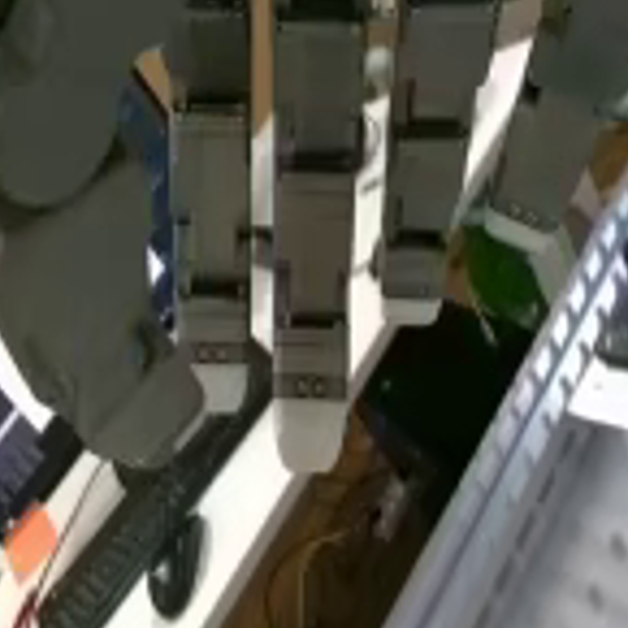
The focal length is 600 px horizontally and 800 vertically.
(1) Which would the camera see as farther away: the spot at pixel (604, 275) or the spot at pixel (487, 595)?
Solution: The spot at pixel (604, 275) is farther.
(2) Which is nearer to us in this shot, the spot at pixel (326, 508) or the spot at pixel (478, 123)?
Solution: The spot at pixel (478, 123), I think.
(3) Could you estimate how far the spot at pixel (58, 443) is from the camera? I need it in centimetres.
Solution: That's 90.3 centimeters.
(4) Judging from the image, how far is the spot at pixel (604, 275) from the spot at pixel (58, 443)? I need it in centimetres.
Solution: Estimated: 78.4 centimeters.
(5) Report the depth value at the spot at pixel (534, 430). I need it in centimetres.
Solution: It's roughly 40.7 centimeters from the lens.
